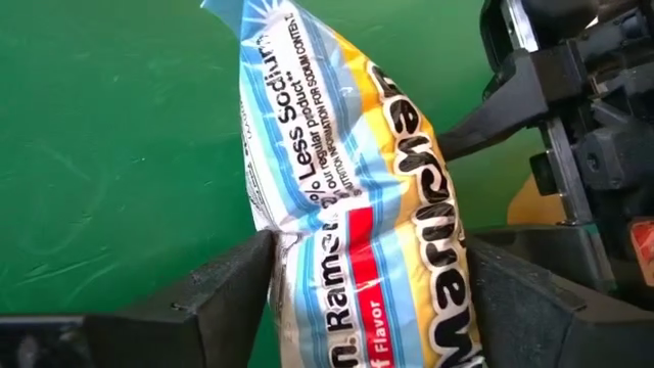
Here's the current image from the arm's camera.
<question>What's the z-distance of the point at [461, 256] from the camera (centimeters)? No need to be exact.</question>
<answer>9 centimeters</answer>
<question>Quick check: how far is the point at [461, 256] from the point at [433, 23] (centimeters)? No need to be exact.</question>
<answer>20 centimeters</answer>
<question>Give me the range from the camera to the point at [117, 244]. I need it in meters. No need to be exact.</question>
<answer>0.10 meters</answer>
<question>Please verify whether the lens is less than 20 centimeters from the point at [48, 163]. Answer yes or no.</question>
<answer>yes</answer>
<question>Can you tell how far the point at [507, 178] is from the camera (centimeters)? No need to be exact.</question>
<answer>25 centimeters</answer>
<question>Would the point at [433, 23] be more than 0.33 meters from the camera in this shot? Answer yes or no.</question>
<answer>no</answer>
